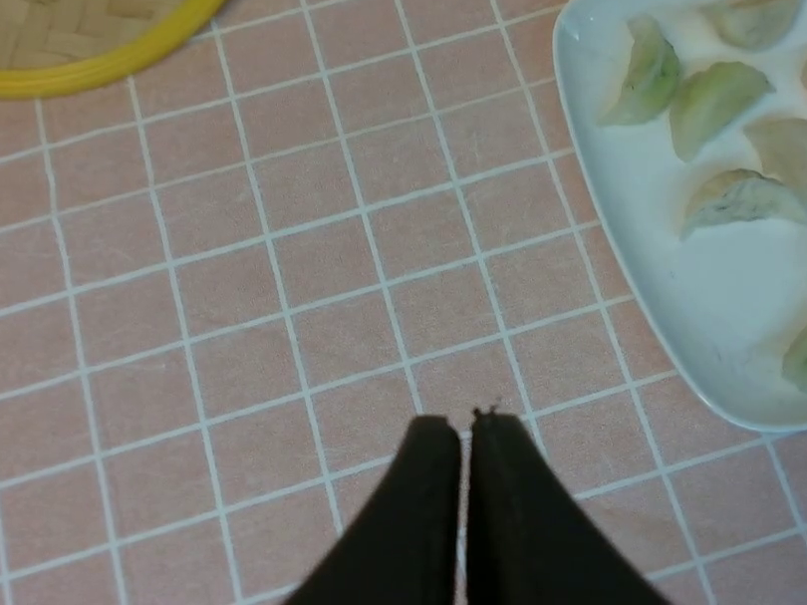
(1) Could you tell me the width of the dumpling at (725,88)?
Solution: Close to 2.9 centimetres.
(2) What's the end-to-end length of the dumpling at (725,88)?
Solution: 4.8 centimetres end to end.
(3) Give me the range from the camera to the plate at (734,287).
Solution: The plate at (734,287) sits about 41.0 centimetres away.
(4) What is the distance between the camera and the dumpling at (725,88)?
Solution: It's roughly 42.5 centimetres from the lens.
